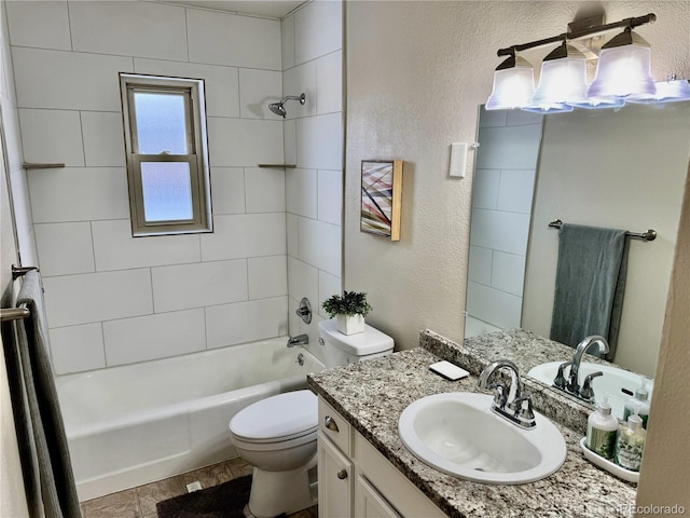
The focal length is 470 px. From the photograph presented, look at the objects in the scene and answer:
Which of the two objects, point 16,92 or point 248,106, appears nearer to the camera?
point 16,92

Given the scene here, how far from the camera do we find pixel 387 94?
2.07m

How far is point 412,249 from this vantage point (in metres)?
2.02

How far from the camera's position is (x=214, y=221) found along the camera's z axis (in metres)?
3.04

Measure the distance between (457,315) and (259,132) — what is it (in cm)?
191

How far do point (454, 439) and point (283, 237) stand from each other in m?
2.09

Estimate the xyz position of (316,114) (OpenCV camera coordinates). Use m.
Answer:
(-0.16, -0.82, 2.65)

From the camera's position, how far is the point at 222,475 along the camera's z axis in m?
2.50

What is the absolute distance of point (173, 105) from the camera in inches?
114

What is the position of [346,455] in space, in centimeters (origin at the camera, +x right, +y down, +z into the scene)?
(1, 65, 154)

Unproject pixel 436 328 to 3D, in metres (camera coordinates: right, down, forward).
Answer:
(0.38, 0.29, 1.93)

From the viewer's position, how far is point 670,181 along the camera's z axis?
1.13m

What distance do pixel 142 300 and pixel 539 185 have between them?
2.43 m

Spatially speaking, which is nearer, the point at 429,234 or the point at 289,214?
the point at 429,234

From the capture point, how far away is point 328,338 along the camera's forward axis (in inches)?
86.9

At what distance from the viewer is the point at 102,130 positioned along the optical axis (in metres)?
2.65

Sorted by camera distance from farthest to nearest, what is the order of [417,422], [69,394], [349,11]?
1. [69,394]
2. [349,11]
3. [417,422]

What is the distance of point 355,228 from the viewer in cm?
241

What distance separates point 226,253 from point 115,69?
1.24 meters

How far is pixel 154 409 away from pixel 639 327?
223cm

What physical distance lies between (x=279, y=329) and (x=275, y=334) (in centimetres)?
4

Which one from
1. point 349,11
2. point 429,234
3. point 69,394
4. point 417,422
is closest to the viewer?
point 417,422

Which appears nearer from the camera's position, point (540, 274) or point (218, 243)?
point (540, 274)
